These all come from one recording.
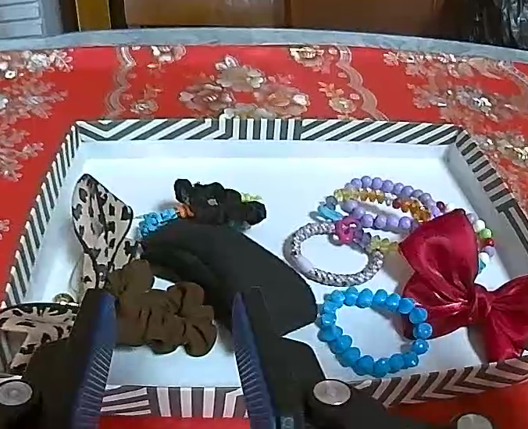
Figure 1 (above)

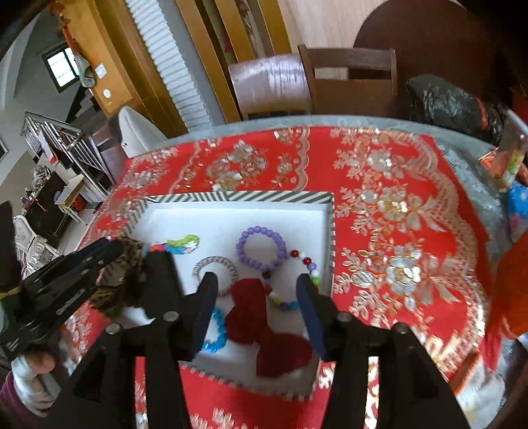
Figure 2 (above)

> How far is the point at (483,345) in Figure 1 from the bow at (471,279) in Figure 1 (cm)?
Approx. 4.2 centimetres.
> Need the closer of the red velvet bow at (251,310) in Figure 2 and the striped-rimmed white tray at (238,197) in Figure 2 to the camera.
The red velvet bow.
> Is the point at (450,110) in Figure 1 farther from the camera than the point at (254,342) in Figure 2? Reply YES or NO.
YES.
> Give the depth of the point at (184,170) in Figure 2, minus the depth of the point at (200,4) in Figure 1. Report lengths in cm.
-53.7 centimetres.
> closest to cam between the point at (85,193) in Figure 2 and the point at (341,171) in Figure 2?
The point at (341,171) in Figure 2.
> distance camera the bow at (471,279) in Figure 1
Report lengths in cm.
Approx. 27.7 centimetres.
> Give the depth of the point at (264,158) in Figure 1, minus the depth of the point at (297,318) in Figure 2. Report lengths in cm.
19.7 centimetres.
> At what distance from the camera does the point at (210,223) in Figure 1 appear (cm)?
Approx. 28.5 centimetres.
